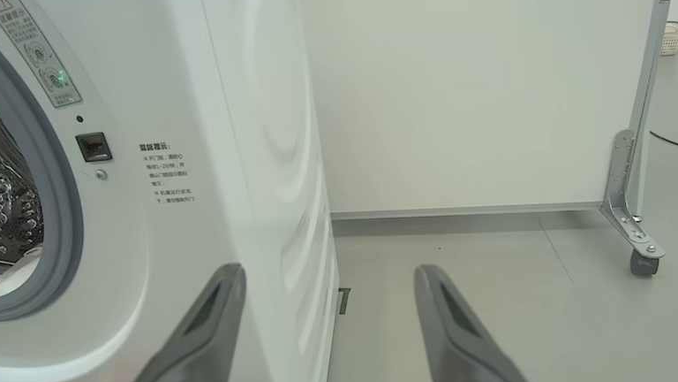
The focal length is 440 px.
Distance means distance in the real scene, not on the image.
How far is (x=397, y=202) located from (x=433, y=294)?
927 mm

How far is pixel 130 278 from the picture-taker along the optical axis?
1.177 ft

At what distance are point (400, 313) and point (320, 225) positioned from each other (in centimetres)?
26.2

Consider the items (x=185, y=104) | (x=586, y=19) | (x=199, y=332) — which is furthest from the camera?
(x=586, y=19)

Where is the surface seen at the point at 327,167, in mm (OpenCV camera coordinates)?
(-37, -53, 994)

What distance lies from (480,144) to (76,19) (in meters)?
0.82

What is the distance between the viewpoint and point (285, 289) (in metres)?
0.46

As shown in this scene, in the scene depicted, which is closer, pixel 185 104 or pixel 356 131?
pixel 185 104

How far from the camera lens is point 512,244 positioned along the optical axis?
100.4 centimetres

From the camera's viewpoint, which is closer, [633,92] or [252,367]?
[252,367]

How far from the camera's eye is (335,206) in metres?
1.03

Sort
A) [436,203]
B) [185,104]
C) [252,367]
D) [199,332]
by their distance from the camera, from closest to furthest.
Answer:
[199,332]
[185,104]
[252,367]
[436,203]

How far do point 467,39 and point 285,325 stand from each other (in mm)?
675

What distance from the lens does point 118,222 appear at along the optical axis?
1.124 ft

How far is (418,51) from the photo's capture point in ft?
2.93

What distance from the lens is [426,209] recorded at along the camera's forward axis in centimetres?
102.0

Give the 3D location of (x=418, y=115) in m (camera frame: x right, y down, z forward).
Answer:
(0.153, -0.153, 0.940)

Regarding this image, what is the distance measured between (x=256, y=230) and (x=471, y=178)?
0.71 metres

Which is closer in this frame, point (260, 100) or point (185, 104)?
point (185, 104)

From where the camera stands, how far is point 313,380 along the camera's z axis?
549 millimetres

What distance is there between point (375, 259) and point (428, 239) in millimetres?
150

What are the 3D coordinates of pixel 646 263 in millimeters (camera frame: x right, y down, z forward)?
(575, 135, 828)

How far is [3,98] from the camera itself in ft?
1.00
